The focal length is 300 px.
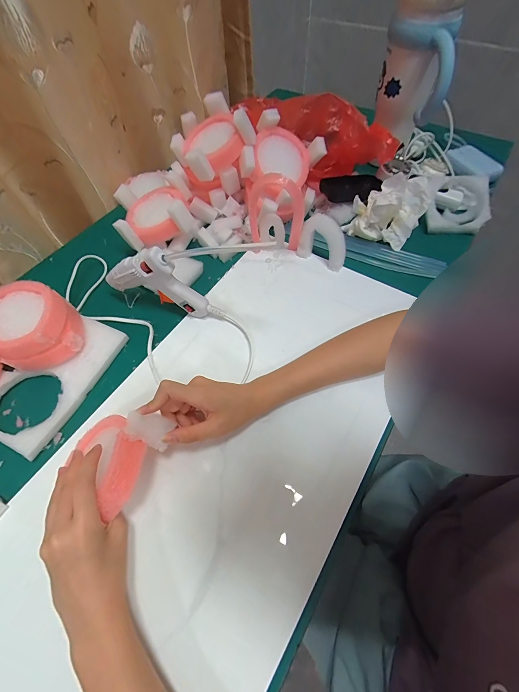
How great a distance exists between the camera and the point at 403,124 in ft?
1.88

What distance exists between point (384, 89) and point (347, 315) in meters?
0.41

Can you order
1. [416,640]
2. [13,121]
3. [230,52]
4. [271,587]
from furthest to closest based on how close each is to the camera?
[230,52] > [13,121] > [416,640] > [271,587]

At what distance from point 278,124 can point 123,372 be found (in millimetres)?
444

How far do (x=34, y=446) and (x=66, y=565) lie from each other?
0.547ft

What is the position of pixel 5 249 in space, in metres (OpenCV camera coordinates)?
(-0.383, -0.146, 0.460)

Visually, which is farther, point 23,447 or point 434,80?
point 434,80

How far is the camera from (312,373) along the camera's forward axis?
344 millimetres

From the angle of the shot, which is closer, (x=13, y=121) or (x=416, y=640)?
(x=416, y=640)

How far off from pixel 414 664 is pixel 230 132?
71.8 cm

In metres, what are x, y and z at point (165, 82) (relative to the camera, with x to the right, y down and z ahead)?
(-0.188, -0.526, 0.609)

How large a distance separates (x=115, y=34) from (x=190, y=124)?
227 mm

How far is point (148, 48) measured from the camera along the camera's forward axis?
0.56 m

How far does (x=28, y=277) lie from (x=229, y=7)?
679 millimetres

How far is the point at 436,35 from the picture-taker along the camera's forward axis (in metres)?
0.44

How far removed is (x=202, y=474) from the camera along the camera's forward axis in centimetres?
32.7

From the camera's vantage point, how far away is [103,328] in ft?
1.38

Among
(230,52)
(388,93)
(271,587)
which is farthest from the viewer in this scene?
(230,52)

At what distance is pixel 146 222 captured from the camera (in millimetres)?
470

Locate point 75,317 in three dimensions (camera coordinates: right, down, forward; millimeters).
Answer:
(-244, -38, 404)

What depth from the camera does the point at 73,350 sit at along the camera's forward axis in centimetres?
38.5

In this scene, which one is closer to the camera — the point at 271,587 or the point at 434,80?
the point at 271,587

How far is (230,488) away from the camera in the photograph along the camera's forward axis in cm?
32.2
